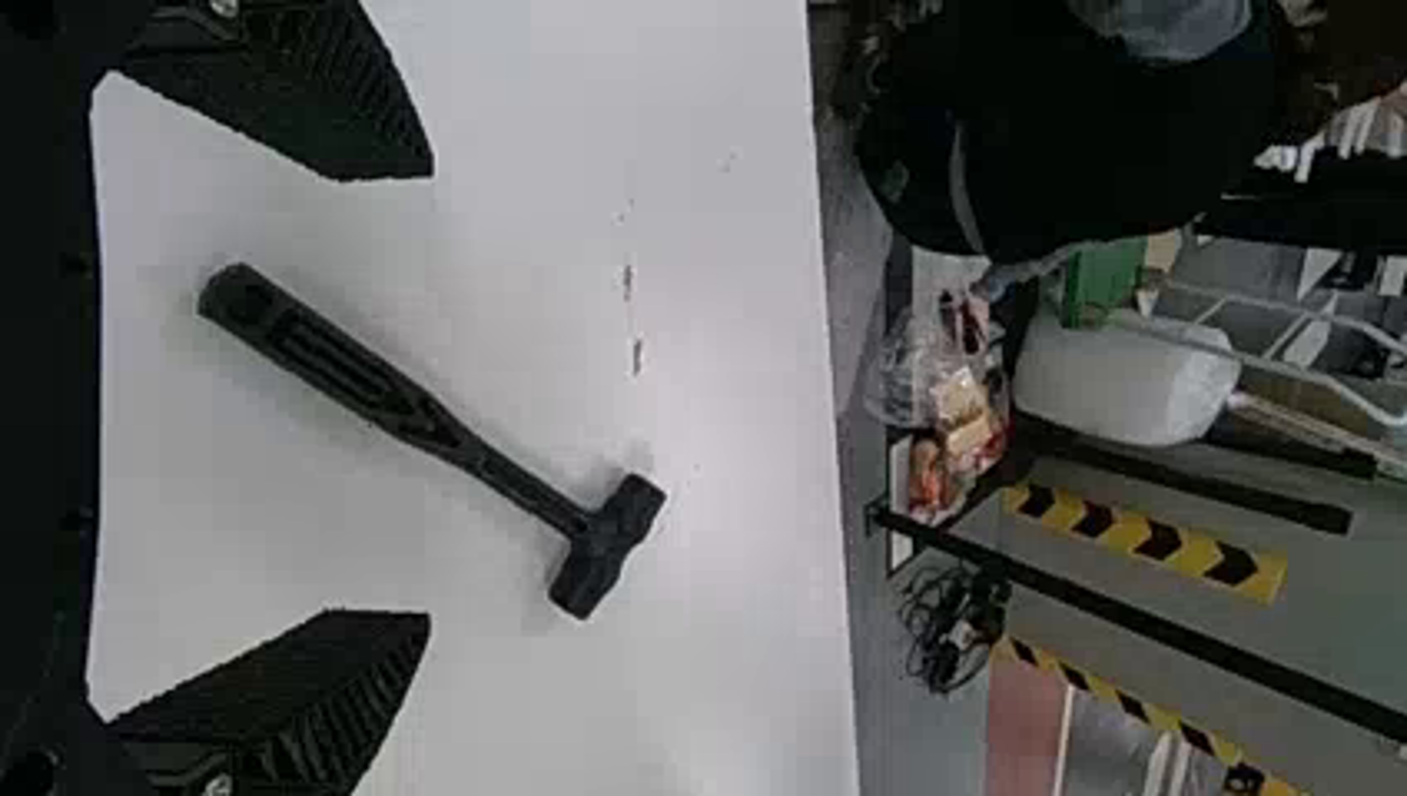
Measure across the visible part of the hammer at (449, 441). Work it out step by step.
Real span ≈ 20.1 cm
Edges: (209, 281), (626, 559)
Span in pixels = √((626 − 209)² + (559 − 281)²) = 501 px
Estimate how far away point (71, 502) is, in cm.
9.8
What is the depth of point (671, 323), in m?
0.355
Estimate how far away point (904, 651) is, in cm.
226.5
